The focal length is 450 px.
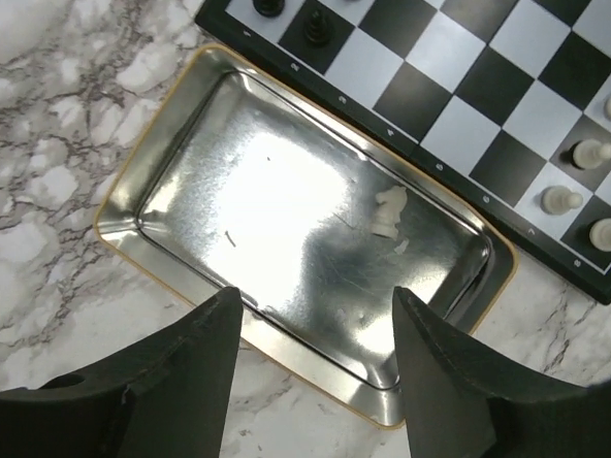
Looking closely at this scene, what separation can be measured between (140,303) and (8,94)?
5.87 inches

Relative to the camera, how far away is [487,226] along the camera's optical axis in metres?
0.231

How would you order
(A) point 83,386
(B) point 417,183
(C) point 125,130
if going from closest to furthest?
(A) point 83,386
(B) point 417,183
(C) point 125,130

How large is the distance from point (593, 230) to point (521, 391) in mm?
215

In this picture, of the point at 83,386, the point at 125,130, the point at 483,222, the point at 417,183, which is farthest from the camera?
the point at 125,130

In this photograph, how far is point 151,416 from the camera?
0.245 ft

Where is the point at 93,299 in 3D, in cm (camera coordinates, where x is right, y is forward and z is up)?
(-13.2, 28.7, -4.4)

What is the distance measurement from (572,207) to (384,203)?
98 mm

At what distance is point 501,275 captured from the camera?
22.3 centimetres

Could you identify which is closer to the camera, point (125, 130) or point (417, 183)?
point (417, 183)

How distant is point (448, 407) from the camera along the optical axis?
0.074 m

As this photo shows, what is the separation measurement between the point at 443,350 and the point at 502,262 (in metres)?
0.161

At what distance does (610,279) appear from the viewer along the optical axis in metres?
0.237

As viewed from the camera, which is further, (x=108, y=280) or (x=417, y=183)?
(x=108, y=280)

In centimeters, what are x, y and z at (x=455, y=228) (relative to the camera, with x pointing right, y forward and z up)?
(8.8, 25.6, 0.0)

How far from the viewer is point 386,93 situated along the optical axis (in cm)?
24.3

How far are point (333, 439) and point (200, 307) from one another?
0.643 ft

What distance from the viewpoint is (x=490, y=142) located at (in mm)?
239

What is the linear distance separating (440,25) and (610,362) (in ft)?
0.730

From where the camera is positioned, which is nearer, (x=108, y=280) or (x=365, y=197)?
(x=365, y=197)

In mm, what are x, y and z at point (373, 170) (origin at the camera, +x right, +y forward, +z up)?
(40, 259, 34)

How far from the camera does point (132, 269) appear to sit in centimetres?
28.3

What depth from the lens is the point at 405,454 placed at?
27.3 cm
